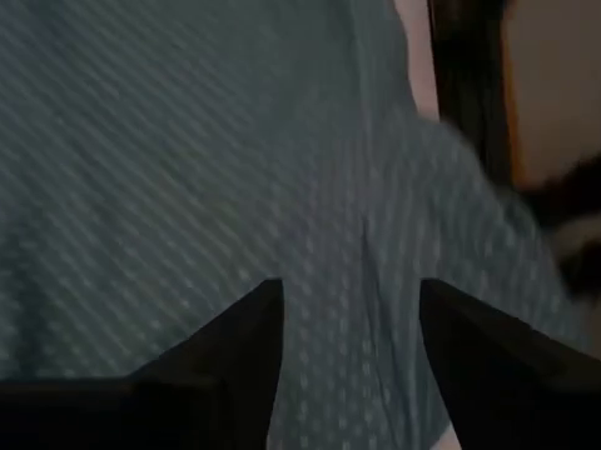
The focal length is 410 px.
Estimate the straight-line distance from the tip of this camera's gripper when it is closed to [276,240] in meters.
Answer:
0.11

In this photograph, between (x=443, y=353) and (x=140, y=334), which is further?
(x=140, y=334)

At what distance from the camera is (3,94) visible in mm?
214

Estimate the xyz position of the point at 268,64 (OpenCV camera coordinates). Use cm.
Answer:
(-1.8, -9.1, 23.2)

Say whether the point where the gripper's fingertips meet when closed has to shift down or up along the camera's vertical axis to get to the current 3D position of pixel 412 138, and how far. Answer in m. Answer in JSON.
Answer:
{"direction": "up", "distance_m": 0.070}

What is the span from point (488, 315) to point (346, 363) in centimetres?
13.0

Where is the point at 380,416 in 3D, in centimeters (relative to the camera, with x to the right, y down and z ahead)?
(3.9, 9.4, 19.4)

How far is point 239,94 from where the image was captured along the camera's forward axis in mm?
226

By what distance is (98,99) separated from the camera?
8.60 inches

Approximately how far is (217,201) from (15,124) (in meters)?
0.11

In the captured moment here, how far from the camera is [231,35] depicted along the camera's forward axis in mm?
233

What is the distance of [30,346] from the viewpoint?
188mm

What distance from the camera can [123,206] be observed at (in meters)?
0.21

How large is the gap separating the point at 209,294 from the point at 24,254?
88 millimetres

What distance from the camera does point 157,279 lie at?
0.661 feet

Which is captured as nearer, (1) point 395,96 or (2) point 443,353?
(2) point 443,353

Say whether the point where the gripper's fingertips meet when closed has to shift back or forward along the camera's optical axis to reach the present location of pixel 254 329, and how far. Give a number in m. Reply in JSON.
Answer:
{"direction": "back", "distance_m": 0.034}

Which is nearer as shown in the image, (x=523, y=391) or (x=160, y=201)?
(x=523, y=391)

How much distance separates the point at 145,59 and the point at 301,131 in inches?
3.67

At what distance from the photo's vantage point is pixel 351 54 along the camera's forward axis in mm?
237

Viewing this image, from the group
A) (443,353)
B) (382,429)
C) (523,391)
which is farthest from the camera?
(382,429)

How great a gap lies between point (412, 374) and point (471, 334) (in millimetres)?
138

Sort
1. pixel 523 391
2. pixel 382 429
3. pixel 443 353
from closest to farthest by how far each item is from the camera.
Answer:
pixel 523 391 < pixel 443 353 < pixel 382 429

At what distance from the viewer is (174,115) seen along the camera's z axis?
0.22m

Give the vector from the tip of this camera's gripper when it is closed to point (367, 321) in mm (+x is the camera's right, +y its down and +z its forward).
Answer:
(18, 29, 96)

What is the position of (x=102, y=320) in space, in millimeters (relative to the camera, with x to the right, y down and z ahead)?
(-93, 45, 195)

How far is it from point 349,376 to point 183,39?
203mm
